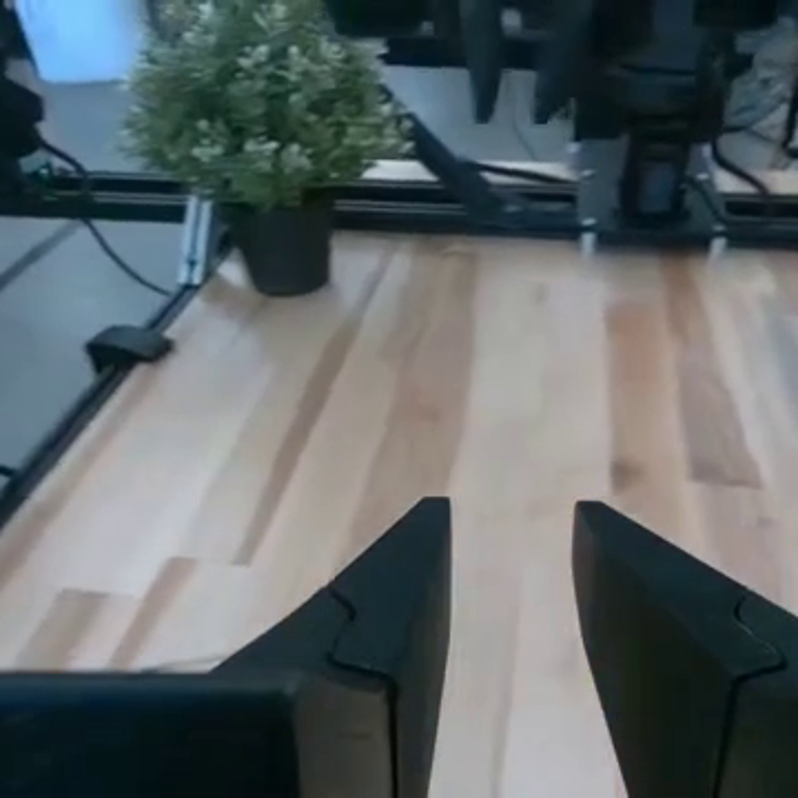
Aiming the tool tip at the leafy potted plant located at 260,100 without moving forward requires 12 cm left and 8 cm up.
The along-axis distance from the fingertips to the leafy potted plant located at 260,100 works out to 38 cm.
